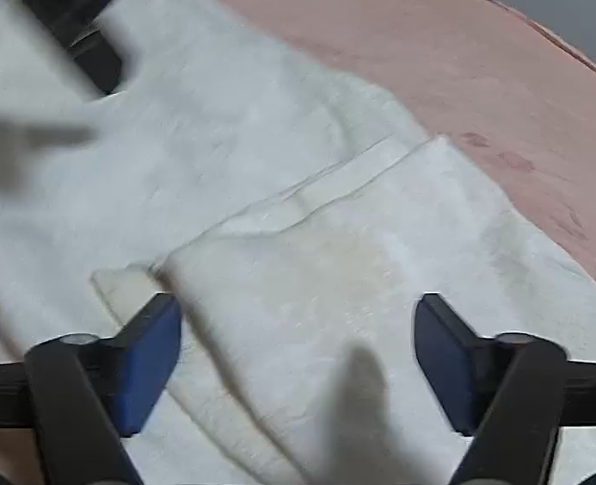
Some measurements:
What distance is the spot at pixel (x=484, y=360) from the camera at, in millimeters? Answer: 103
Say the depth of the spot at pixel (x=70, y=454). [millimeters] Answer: 67
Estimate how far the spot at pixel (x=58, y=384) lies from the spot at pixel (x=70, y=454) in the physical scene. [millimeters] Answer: 17
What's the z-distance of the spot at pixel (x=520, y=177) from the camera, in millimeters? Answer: 331
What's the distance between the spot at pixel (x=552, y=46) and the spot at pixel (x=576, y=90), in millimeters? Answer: 120
